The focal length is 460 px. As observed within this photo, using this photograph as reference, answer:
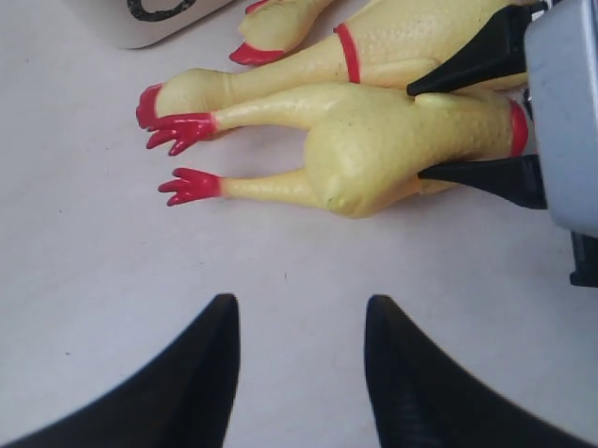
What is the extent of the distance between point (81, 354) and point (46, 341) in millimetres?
29

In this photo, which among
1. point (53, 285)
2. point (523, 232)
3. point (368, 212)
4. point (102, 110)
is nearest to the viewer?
point (368, 212)

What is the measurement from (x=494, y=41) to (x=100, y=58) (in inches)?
13.04

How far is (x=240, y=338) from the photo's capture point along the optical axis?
324 mm

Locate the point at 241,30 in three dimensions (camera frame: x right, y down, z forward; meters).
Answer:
(-0.046, -0.154, 0.366)

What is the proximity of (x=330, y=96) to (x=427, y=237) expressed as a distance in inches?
4.73

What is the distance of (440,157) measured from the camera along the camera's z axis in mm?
277

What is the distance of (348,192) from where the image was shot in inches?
10.69

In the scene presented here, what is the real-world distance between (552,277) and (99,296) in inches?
12.37

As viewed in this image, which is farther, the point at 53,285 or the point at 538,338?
the point at 53,285

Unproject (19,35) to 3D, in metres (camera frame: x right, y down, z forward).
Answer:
(-0.256, -0.173, 0.422)

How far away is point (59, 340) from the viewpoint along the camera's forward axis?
0.340 meters

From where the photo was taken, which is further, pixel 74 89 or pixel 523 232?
pixel 74 89

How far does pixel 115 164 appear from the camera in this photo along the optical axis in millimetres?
373

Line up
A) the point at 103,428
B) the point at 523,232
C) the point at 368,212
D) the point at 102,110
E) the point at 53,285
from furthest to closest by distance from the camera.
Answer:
1. the point at 102,110
2. the point at 53,285
3. the point at 523,232
4. the point at 368,212
5. the point at 103,428

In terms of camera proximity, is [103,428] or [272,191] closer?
[103,428]

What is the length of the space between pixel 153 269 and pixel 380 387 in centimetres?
27.2

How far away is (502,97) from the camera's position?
11.18 inches

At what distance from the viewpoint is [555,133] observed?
0.167 m

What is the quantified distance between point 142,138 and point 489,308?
0.288 m

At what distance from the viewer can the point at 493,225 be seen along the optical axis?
1.056 ft

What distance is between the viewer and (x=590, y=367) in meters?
0.292

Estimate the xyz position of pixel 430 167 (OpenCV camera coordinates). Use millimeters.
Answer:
(79, -34, 278)
